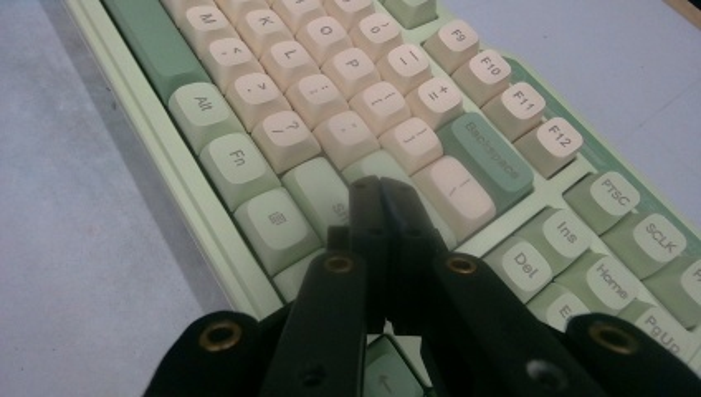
Q1. As the camera sees it, how much left or right, up or down, and forward or back does the darker green space bar at <169, 62> need to travel to get to the Enter key at <473, 143>? Use metres. Use signs: + is left and down and forward.
A1. -0.105, 0.027, 0.003

Q2. Which way must the darker green space bar move to reach the keyboard at <290, 96>, left or right?
A2. right

